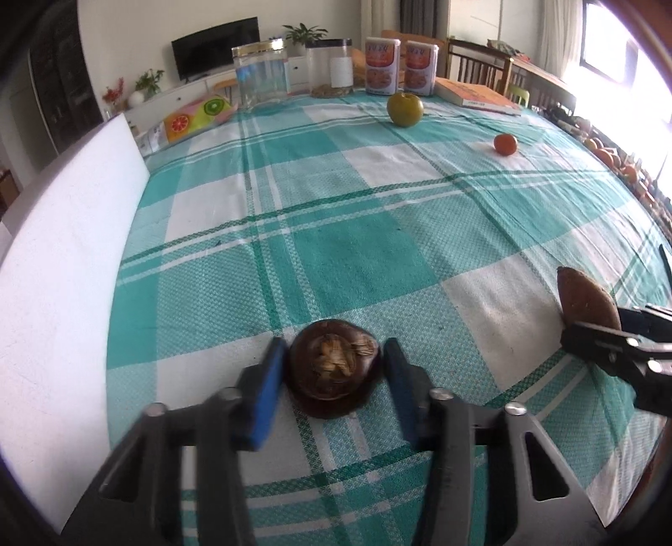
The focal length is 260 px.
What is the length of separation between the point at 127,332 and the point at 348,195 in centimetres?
19.3

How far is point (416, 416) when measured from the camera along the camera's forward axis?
0.07 meters

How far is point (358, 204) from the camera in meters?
0.19

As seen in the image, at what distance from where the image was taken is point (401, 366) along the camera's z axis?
0.307ft

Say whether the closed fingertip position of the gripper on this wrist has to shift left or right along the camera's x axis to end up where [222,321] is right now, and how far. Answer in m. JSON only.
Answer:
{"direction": "left", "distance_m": 0.062}

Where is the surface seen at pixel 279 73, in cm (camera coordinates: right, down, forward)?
(-8.7, -33.0, 31.7)

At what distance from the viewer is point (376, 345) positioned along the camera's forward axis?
0.11 meters

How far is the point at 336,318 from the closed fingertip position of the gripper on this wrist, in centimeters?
1.5

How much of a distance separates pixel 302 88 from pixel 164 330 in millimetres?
459

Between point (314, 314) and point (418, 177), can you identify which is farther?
point (418, 177)

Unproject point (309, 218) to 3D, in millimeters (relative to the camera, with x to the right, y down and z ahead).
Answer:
(-17, -43, 183)

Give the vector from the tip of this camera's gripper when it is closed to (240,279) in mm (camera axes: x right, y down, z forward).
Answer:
(-57, -34, 22)

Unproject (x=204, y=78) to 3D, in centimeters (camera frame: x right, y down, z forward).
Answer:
(-120.4, -187.4, 166.7)

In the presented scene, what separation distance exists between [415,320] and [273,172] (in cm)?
18.2

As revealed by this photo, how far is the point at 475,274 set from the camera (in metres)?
0.15

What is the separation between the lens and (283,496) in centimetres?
8.3

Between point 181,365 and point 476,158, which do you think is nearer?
point 181,365

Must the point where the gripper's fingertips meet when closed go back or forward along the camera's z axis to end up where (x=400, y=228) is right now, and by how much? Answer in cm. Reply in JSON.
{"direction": "forward", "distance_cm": 4.2}

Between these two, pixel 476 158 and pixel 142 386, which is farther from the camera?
pixel 476 158

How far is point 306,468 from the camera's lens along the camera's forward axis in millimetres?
91

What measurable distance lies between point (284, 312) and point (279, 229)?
6.7cm

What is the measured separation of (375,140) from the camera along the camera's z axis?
0.853 feet

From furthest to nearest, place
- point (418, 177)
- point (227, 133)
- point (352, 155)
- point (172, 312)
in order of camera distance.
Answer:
point (227, 133) → point (352, 155) → point (418, 177) → point (172, 312)

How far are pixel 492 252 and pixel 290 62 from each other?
41.1 centimetres

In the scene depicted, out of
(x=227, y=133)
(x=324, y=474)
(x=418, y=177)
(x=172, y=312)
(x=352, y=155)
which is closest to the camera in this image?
(x=324, y=474)

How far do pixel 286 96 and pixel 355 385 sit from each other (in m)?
0.44

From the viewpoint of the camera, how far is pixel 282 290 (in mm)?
147
